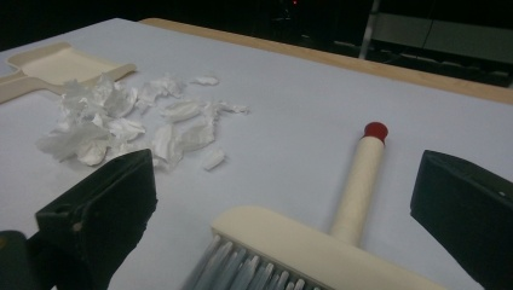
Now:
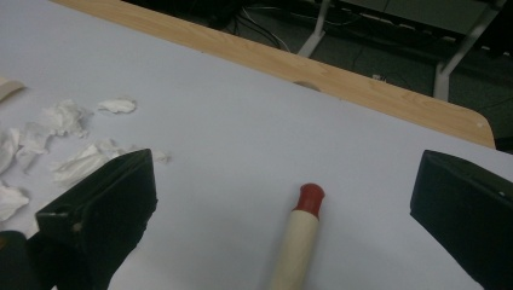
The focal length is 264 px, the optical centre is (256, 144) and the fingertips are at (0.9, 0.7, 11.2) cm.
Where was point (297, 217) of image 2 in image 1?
[365, 141]
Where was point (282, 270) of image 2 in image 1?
[351, 187]
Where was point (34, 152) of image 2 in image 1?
[147, 104]
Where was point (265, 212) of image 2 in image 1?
[334, 146]
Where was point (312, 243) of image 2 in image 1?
[380, 161]
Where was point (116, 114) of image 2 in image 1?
[204, 85]
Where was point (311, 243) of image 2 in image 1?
[379, 161]
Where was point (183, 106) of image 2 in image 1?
[256, 81]
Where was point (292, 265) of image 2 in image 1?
[361, 179]
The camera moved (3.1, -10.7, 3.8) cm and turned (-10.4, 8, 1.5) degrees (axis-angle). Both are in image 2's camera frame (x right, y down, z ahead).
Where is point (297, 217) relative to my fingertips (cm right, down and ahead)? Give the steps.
Same point in image 1: (365, 141)
Lens distortion: small
Corrected for the turn = (365, 141) rotated by (10.4, -8, -1.5) degrees = (325, 91)
Parallax in y = 91 − 217 = -126 px
Pixels from centre = 91 − 144 = -53 px
Depth = (focal length × move down − pixels from centre × move ahead) / parallax = (264 × (-10.7) − (-53) × 3.8) / (-126) = (-2824.8 − (-201.4)) / (-126) = -2623.4 / (-126) = 20.8 cm
Right of the camera = (x − centre x) × depth / focal length = (297 − 256) × 20.8 / 264 = 3.2 cm
Down from the camera = (y − centre y) × depth / focal length = (217 − 144) × 20.8 / 264 = 5.8 cm
Offset = (right, down, depth) − fingertips = (3.2, 5.8, 20.8) − (0.9, 0.7, 11.2) = (2.3, 5.1, 9.6) cm
Would the fingertips close on that exact spot? no
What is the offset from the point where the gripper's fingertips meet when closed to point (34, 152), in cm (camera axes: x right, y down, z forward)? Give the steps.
Same point in image 1: (147, 104)
Lens distortion: small
Corrected for the turn = (147, 104) rotated by (10.4, -8, -1.5) degrees = (92, 52)
Parallax in y = 52 − 152 = -100 px
Pixels from centre = 52 − 144 = -92 px
Depth = (focal length × move down − pixels from centre × move ahead) / parallax = (264 × (-10.7) − (-92) × 3.8) / (-100) = (-2824.8 − (-349.6)) / (-100) = -2475.2 / (-100) = 24.8 cm
Right of the camera ≈ -21.1 cm
Down from the camera ≈ 0.8 cm
Offset = (right, down, depth) − fingertips = (-21.1, 0.8, 24.8) − (0.9, 0.7, 11.2) = (-22.0, 0.1, 13.6) cm
Would the fingertips close on that exact spot? no
